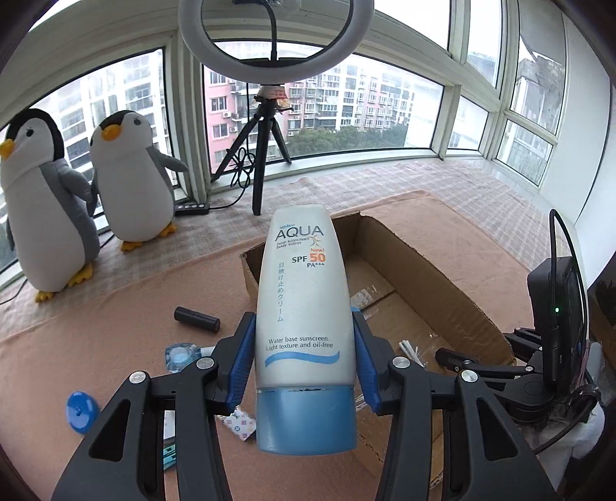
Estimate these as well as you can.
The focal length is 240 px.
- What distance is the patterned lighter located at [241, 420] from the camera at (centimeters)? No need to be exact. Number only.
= 16
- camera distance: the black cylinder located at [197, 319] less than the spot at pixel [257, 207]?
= Yes
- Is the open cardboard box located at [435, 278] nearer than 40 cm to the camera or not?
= Yes
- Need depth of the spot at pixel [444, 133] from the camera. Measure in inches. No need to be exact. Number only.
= 28
